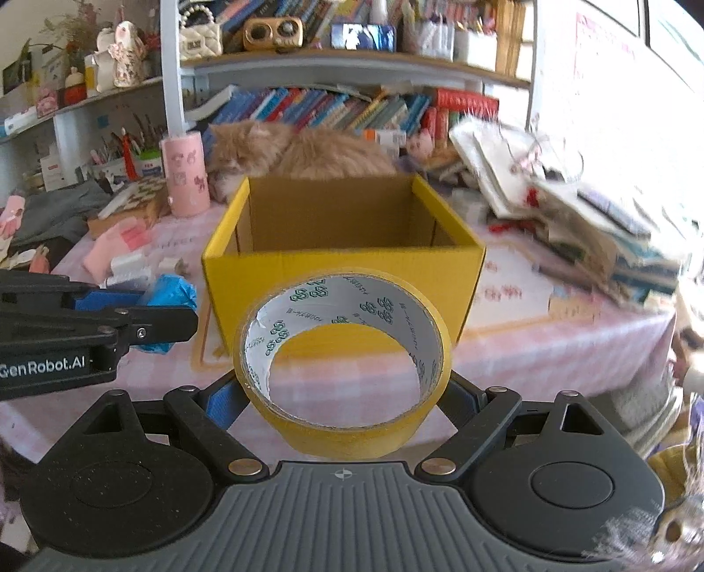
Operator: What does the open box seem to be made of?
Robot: It seems to be made of cardboard.
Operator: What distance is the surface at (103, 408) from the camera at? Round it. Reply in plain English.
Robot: The camera depth at the surface at (103, 408) is 7 cm.
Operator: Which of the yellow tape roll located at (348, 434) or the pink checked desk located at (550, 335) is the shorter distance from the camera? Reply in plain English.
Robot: In the comparison between the yellow tape roll located at (348, 434) and the pink checked desk located at (550, 335), the closer to the camera is the yellow tape roll.
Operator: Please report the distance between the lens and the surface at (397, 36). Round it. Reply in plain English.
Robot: The surface at (397, 36) has a depth from the camera of 62 cm.
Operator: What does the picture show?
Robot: A black gripper holds a roll of tape in front of an open yellow box on a cluttered table, with a fluffy cat lying behind it and shelves of books above.
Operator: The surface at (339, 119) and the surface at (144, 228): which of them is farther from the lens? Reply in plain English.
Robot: Depth comparison of the surface at (339, 119) and the surface at (144, 228): the farther is the surface at (339, 119).
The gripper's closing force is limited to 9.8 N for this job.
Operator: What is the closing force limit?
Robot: The closing force limit is 9.8 N.
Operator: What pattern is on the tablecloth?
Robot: Pink and white checks
